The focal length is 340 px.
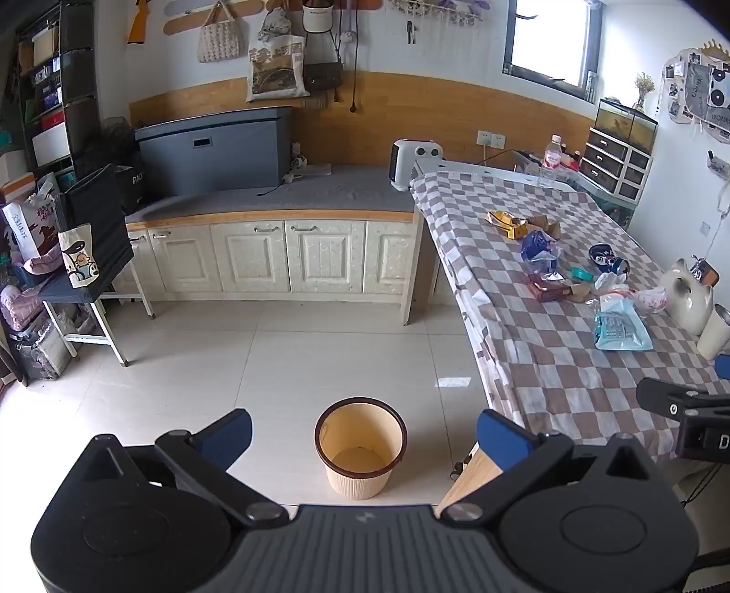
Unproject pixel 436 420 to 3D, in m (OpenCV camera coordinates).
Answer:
(0.265, 0.321, 1.204)

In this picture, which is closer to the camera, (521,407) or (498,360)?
(521,407)

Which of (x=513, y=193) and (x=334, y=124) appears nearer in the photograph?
(x=513, y=193)

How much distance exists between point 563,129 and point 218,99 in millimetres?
1972

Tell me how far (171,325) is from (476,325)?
1516 mm

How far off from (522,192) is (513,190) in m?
0.033

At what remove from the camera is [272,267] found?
59.96 inches

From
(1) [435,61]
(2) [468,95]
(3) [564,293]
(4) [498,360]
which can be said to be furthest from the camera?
(2) [468,95]

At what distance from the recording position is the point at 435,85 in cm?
140.5

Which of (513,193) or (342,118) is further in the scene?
(342,118)

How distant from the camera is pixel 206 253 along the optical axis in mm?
1447

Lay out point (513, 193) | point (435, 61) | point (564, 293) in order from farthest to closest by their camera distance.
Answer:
point (435, 61) → point (513, 193) → point (564, 293)

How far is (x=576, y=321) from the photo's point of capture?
1.615ft

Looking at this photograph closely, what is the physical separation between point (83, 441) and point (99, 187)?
1.018 m

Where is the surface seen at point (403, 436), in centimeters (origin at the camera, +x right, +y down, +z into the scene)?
(10.3, 27.4, 87.3)

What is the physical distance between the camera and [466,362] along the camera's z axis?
1414 mm

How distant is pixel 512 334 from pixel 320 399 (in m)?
0.919

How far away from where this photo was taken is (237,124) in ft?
3.971

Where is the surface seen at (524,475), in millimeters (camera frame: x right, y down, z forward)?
(40, 35, 73)

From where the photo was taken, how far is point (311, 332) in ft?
4.963

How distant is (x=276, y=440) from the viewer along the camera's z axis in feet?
3.654

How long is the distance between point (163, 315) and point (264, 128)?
105.7 cm

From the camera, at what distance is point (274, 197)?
134.4 cm
